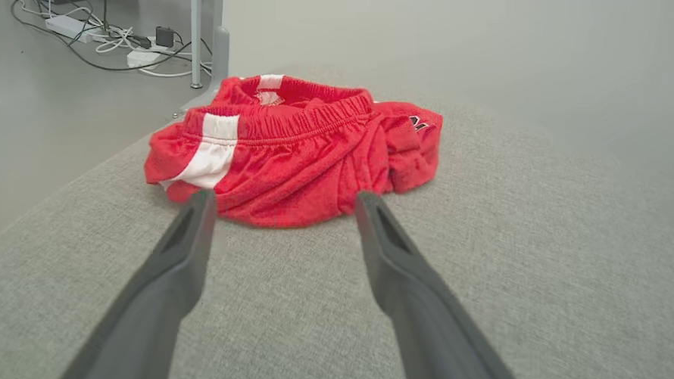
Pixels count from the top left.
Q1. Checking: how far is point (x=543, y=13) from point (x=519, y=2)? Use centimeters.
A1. Roughly 4 cm.

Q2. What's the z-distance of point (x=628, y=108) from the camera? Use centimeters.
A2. Roughly 66 cm.

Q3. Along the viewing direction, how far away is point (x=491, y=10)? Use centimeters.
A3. Roughly 66 cm.

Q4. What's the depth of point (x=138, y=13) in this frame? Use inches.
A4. Roughly 58 in.

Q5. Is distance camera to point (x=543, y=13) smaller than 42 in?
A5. Yep.

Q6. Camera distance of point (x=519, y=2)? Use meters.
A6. Roughly 0.64 m.

